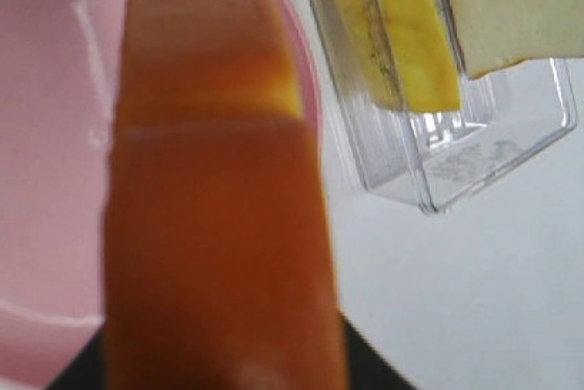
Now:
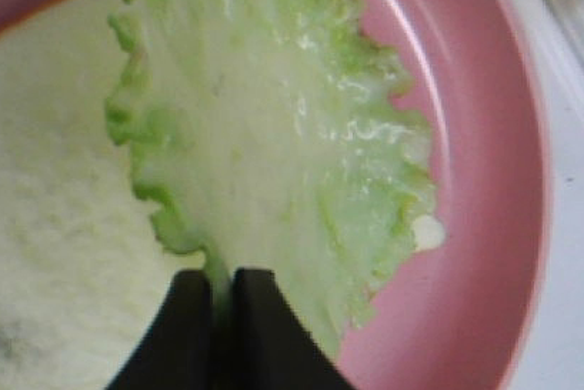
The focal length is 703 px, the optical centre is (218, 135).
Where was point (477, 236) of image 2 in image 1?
hidden
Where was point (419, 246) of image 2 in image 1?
hidden
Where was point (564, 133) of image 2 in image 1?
[332, 167]
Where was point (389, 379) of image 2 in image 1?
hidden
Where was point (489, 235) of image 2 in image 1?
hidden
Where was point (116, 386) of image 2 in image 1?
on the gripper
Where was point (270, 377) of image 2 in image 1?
on the gripper
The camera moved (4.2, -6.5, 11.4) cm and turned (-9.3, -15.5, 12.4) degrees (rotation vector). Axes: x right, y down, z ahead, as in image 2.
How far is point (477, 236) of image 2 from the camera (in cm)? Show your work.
Same point in image 1: hidden, so can't triangulate
Estimated depth ≈ 20.8 cm
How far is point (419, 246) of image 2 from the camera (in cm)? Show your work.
Same point in image 1: hidden, so can't triangulate
Estimated depth ≈ 19.0 cm
